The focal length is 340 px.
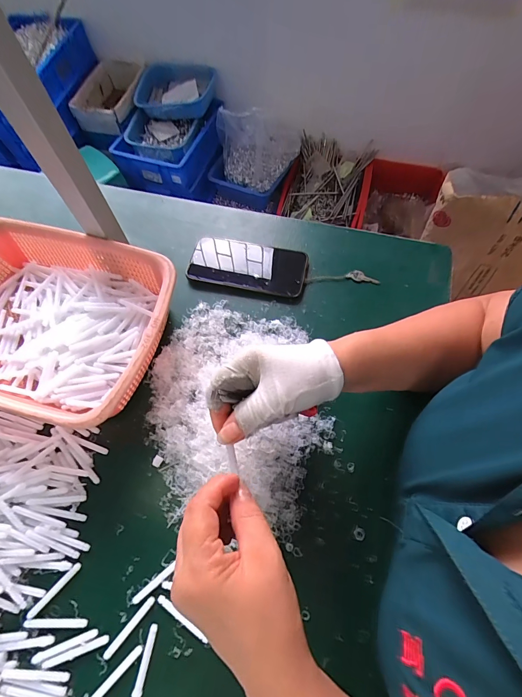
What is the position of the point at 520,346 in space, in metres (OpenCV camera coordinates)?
(0.189, -0.002, 0.246)

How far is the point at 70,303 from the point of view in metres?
0.436

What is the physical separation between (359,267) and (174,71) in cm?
110.6

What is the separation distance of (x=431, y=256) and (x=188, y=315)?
1.132 ft

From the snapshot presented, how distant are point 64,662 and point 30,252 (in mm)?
463

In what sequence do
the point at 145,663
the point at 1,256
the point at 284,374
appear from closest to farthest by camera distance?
the point at 284,374, the point at 145,663, the point at 1,256

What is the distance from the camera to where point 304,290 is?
1.510 ft

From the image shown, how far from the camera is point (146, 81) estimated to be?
1159 mm

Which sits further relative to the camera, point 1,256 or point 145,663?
point 1,256

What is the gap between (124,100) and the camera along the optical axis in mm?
1144

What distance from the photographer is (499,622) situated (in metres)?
0.148

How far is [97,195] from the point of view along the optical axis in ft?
1.240

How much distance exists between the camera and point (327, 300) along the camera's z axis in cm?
45.3

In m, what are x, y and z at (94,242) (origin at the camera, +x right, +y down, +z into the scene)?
(-0.204, -0.129, 0.413)

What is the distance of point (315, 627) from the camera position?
313 millimetres

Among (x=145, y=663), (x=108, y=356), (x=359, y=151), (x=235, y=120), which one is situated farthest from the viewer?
(x=359, y=151)

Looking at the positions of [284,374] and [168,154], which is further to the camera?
[168,154]

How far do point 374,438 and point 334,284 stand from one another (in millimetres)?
209

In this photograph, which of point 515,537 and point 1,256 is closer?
point 515,537

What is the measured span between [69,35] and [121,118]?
0.260 metres

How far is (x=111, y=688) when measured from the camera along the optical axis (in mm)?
301

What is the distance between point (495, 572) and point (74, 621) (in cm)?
36.4

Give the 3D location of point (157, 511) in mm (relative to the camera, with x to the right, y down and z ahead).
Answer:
(-110, 173, 358)
